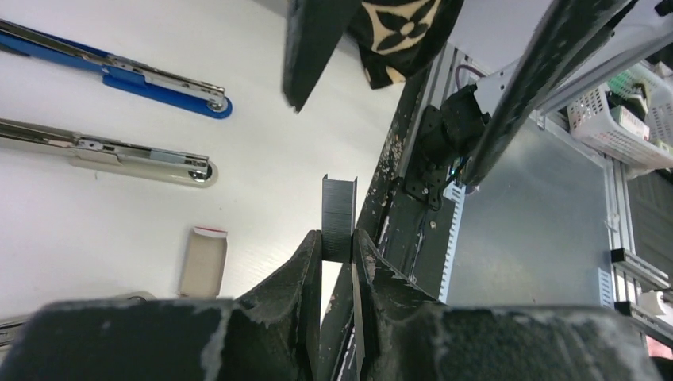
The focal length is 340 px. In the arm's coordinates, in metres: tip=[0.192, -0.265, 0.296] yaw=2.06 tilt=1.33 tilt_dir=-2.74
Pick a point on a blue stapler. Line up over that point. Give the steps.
Blue stapler: pixel (194, 95)
Spot straight below the gripper: (337, 234)
Gap right in the picture ≈ -0.099 m
Gap up in the picture ≈ 0.251 m
Picture right, in the arm's axes = (cos(yaw), sin(yaw)) = (cos(2.06), sin(2.06)) = (-0.470, 0.883)
Picture up, in the arm's axes = (-sin(yaw), cos(yaw)) = (-0.883, -0.470)
Move = gap right · picture right + gap up · picture up = -0.099 · (-0.470, 0.883) + 0.251 · (-0.883, -0.470) = (-0.175, -0.205) m
Goal = tip + move = (0.192, -0.265) + (-0.175, -0.205) = (0.017, -0.470) m
Distance to move = √((-0.175)² + (-0.205)²) = 0.270 m
Lined up before the move (within 0.02 m)? 0.270 ≥ 0.02, so no
